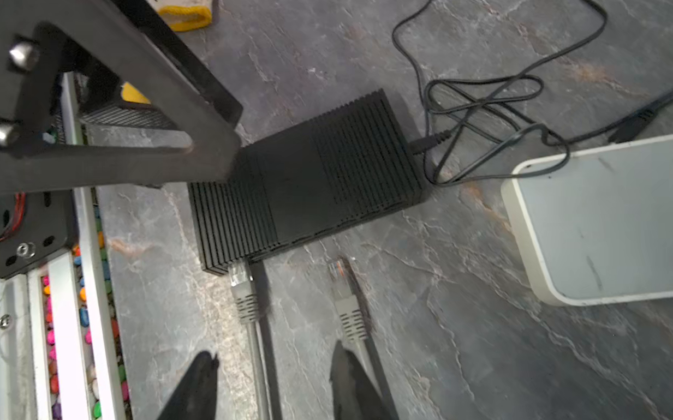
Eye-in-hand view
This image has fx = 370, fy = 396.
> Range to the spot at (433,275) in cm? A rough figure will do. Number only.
23
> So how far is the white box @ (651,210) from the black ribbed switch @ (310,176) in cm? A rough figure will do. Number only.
17
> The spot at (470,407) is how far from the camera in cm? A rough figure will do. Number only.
22
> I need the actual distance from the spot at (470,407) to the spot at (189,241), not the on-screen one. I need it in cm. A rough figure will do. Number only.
19
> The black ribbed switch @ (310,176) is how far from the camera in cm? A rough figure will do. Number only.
23
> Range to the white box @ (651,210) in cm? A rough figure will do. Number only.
21
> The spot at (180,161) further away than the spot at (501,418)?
no
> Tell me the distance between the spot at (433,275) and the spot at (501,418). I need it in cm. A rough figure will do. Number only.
7
